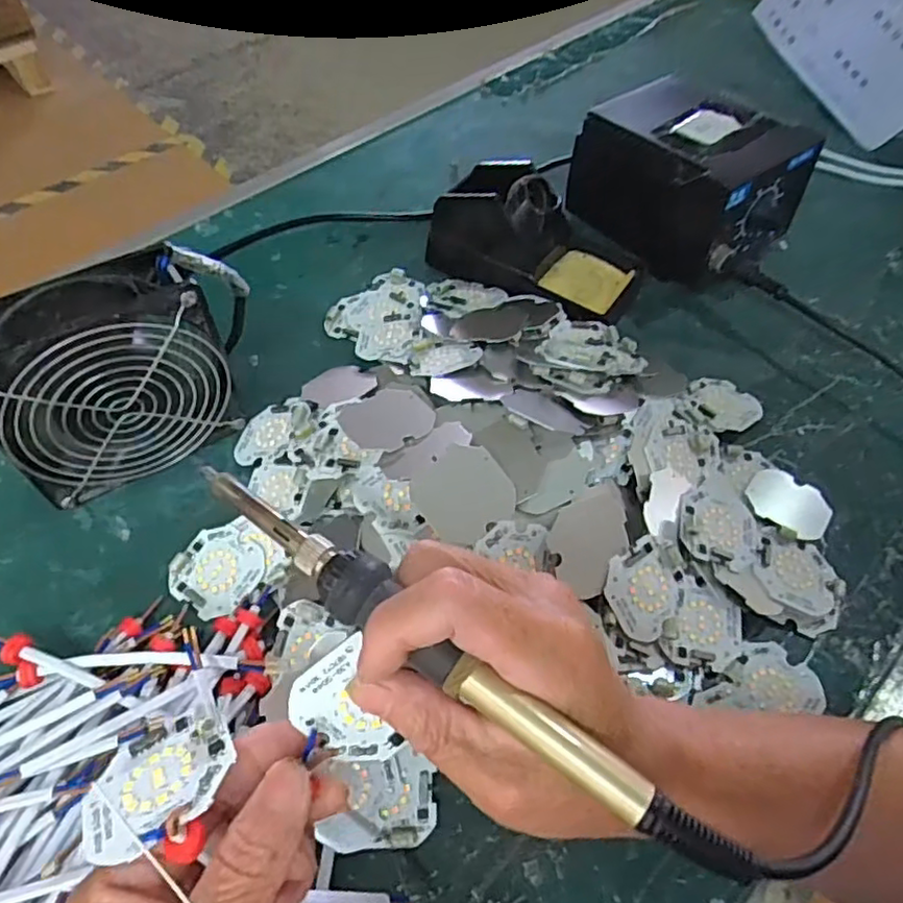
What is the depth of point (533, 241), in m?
0.44
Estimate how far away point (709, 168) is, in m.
0.46
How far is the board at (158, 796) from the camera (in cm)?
20.9
